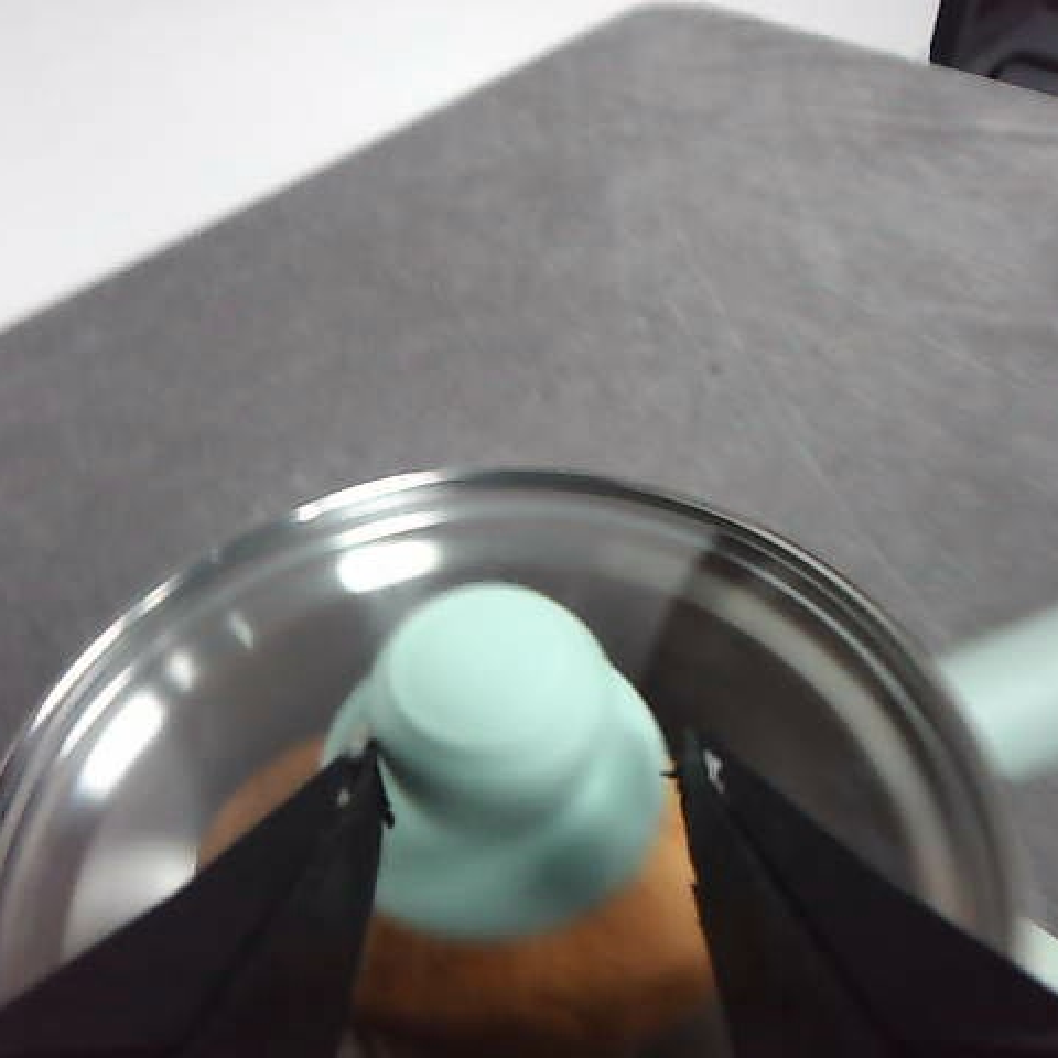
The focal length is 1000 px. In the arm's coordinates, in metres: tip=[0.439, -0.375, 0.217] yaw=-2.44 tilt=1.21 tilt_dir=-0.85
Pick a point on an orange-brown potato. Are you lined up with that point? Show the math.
Orange-brown potato: pixel (541, 970)
Spot straight below the gripper: (542, 770)
Offset right in the image ≈ -0.003 m
Offset up in the image ≈ -0.009 m
Image right, in the arm's axes = (cos(yaw), sin(yaw)) = (cos(-2.44), sin(-2.44)) = (-0.764, -0.645)
Image up, in the arm's axes = (-sin(yaw), cos(yaw)) = (0.645, -0.764)
Move = offset right × image right + offset up × image up = -0.003 × (-0.764, -0.645) + (-0.009) × (0.645, -0.764) = (-0.004, 0.009) m
New position = tip + move = (0.439, -0.375) + (-0.004, 0.009) = (0.435, -0.366) m
Length of the move = √((-0.004)² + 0.009²) = 0.010 m
Lined up (within 0.02 m)? 0.010 < 0.02, so yes
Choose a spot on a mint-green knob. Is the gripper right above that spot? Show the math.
Mint-green knob: pixel (508, 730)
Spot straight below the gripper: (542, 770)
Offset right in the image ≈ -0.003 m
Offset up in the image ≈ 0.003 m
Image right, in the arm's axes = (cos(yaw), sin(yaw)) = (cos(-2.44), sin(-2.44)) = (-0.764, -0.645)
Image up, in the arm's axes = (-sin(yaw), cos(yaw)) = (0.645, -0.764)
Move = offset right × image right + offset up × image up = -0.003 × (-0.764, -0.645) + 0.003 × (0.645, -0.764) = (0.004, 0.000) m
New position = tip + move = (0.439, -0.375) + (0.004, 0.000) = (0.443, -0.375) m
Length of the move = √(0.004² + 0.000²) = 0.004 m
Lined up (within 0.02 m)? 0.004 < 0.02, so yes
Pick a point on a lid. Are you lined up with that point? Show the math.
Lid: pixel (256, 640)
Spot straight below the gripper: (542, 770)
Offset right in the image ≈ -0.058 m
Offset up in the image ≈ 0.061 m
Image right, in the arm's axes = (cos(yaw), sin(yaw)) = (cos(-2.44), sin(-2.44)) = (-0.764, -0.645)
Image up, in the arm's axes = (-sin(yaw), cos(yaw)) = (0.645, -0.764)
Move = offset right × image right + offset up × image up = -0.058 × (-0.764, -0.645) + 0.061 × (0.645, -0.764) = (0.084, -0.009) m
New position = tip + move = (0.439, -0.375) + (0.084, -0.009) = (0.523, -0.384) m
Length of the move = √(0.084² + (-0.009)²) = 0.084 m
Lined up (within 0.02 m)? 0.084 ≥ 0.02, so no
